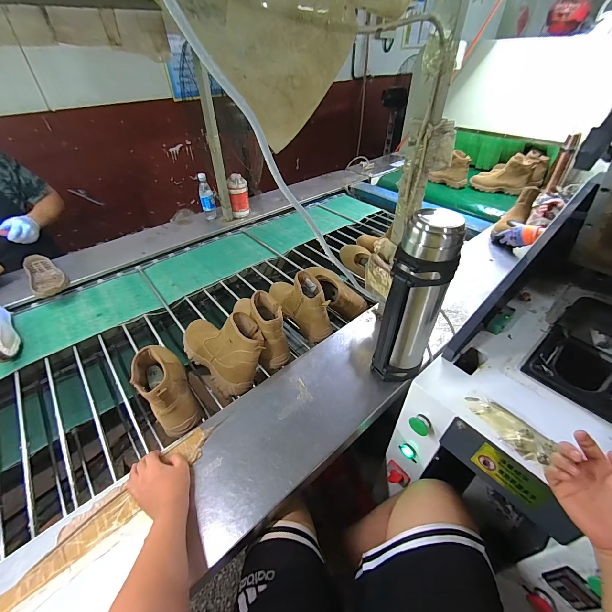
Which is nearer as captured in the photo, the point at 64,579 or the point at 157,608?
the point at 157,608

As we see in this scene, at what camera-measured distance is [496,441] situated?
476 mm

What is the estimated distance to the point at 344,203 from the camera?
164.3 centimetres

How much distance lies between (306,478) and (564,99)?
83.54 inches

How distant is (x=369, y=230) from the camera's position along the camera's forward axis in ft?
4.802

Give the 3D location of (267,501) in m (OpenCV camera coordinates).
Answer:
(-0.072, 0.364, 0.546)

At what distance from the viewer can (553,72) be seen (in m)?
1.511

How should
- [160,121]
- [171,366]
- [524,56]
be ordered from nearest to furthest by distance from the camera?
[171,366]
[524,56]
[160,121]

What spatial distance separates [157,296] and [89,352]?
47.8cm

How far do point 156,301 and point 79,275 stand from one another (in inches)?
16.44

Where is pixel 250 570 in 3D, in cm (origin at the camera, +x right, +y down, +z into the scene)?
(-9.7, 45.9, 51.0)

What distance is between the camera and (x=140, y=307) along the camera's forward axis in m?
1.002

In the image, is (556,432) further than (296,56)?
Yes

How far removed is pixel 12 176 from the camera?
116.3cm

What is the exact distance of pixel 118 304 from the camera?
101.9 centimetres

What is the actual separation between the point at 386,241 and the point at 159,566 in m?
0.743

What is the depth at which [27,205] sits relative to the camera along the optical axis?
1224 millimetres

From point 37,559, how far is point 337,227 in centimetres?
138.1

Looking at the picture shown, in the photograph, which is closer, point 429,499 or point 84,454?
point 429,499

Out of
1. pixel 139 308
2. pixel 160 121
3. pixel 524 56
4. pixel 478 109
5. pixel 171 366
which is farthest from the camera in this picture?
pixel 160 121

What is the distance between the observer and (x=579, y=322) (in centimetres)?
67.7

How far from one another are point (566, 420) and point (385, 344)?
1.072ft

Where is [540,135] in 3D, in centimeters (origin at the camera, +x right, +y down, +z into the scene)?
(126.2, -91.9, 159.4)
